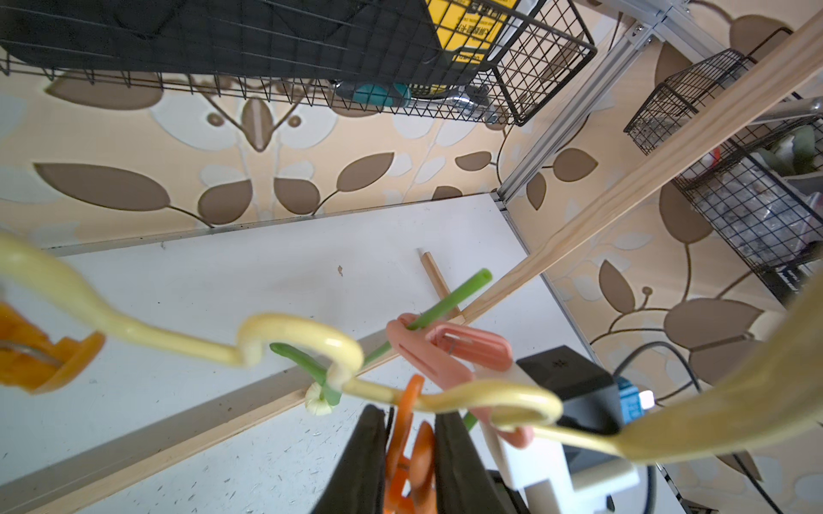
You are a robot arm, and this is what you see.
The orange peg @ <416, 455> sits 0.022 meters from the gripper's fingertips.
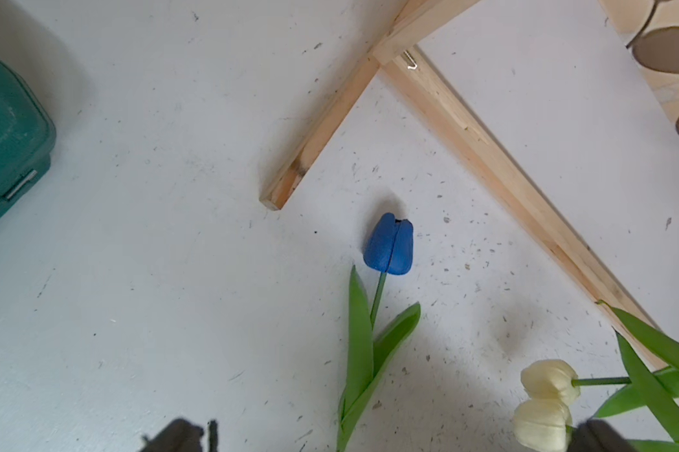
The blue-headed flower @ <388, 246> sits 0.218 meters from the gripper's fingertips.
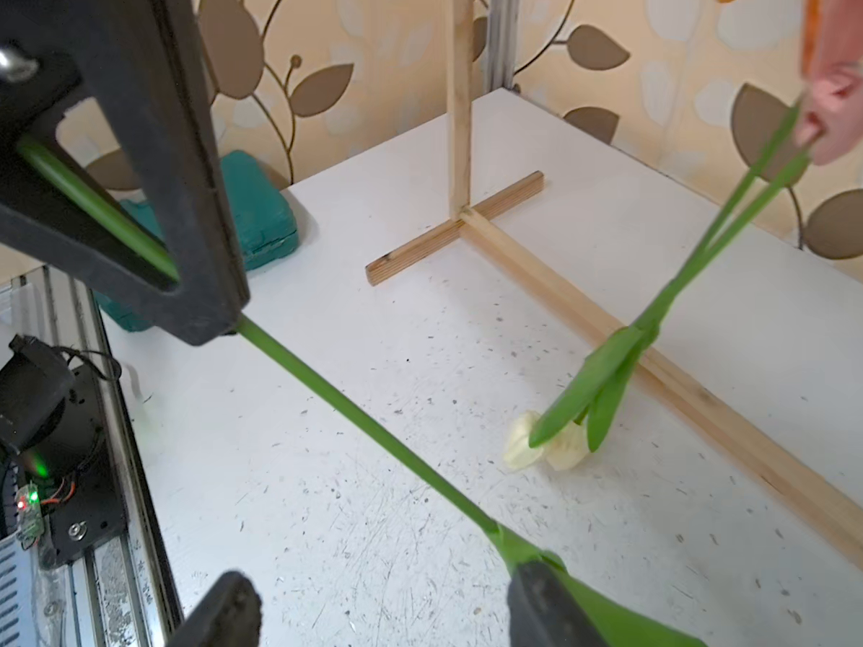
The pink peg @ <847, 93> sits 0.218 meters from the gripper's fingertips.
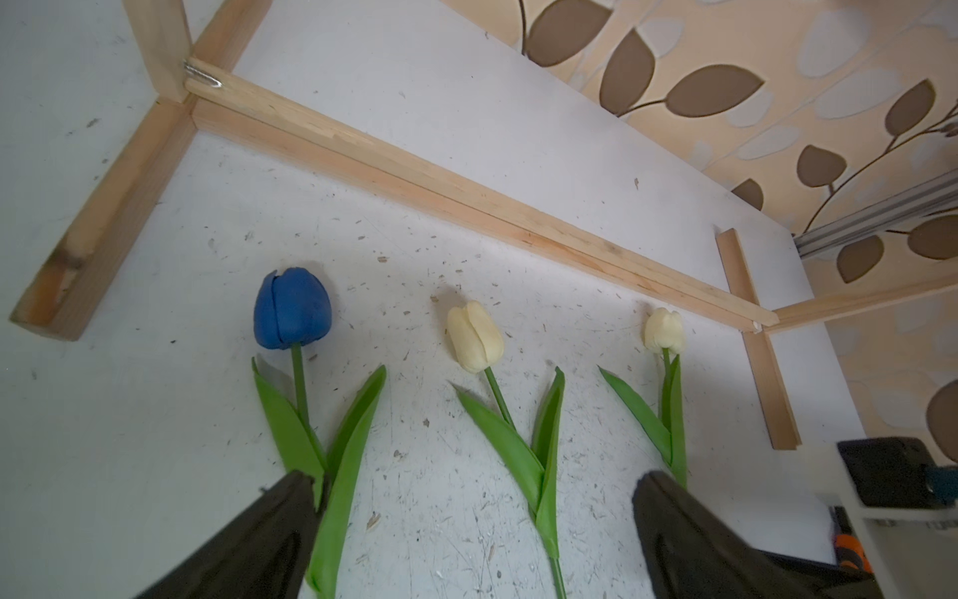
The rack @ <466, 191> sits 0.191 meters from the gripper's fingertips.
